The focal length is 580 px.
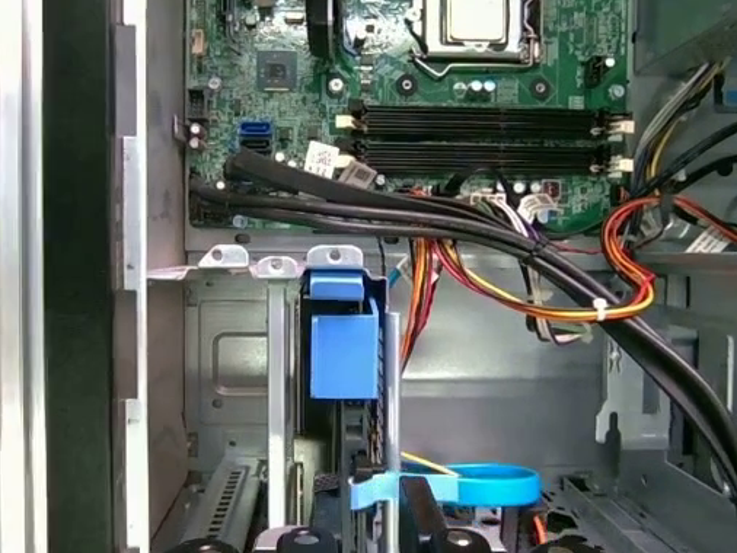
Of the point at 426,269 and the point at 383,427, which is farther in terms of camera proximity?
the point at 426,269

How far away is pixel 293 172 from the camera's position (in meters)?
0.251

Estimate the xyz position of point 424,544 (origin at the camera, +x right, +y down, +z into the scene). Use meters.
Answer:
(0.011, 0.053, 0.114)

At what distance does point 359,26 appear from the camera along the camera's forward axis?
0.314m

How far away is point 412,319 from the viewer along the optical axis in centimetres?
26.8

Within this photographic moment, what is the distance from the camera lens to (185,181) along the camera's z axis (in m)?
0.310

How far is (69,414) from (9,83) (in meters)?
0.248

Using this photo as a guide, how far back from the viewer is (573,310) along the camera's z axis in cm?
24.5

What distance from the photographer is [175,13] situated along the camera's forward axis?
291mm

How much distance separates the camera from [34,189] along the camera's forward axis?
317mm

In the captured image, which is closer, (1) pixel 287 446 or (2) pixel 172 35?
(1) pixel 287 446

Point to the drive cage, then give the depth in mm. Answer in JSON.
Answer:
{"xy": [243, 354], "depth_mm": 328}

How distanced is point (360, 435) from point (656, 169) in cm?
23.8

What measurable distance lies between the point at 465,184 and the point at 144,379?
0.677 ft

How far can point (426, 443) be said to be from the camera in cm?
34.1

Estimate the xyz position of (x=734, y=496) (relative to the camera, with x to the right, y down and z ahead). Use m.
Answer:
(0.134, 0.081, 0.217)

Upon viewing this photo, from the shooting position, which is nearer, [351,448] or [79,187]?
[79,187]

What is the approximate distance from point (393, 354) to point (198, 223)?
0.166 metres
